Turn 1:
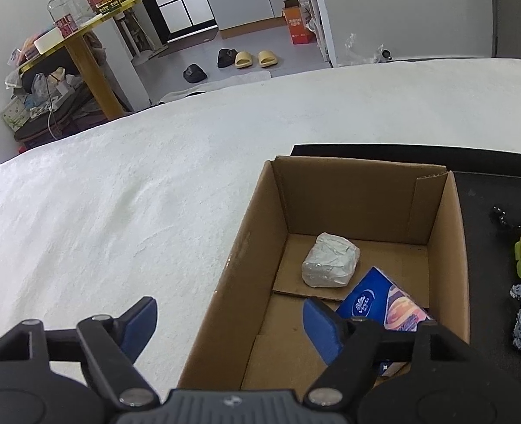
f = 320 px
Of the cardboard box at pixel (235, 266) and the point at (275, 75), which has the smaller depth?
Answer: the cardboard box at pixel (235, 266)
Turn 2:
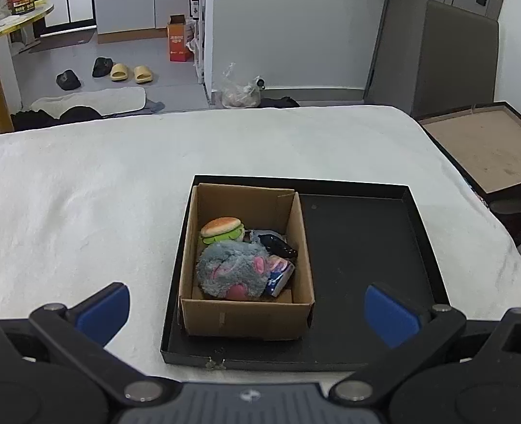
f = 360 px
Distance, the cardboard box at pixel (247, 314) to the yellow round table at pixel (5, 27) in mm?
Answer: ~939 millimetres
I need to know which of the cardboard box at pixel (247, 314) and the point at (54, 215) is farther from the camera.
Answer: the point at (54, 215)
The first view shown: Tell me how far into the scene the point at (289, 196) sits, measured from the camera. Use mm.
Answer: ~270 millimetres
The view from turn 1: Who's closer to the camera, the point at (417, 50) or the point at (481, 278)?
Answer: the point at (481, 278)
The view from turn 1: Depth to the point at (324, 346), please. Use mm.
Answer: ~106 millimetres
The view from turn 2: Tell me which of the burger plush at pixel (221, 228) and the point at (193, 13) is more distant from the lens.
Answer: the point at (193, 13)
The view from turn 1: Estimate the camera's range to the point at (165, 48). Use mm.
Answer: ~2601 millimetres
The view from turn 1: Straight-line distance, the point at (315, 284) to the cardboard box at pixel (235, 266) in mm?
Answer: ~85 millimetres
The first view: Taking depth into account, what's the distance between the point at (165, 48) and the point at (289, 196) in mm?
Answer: ~2907 millimetres
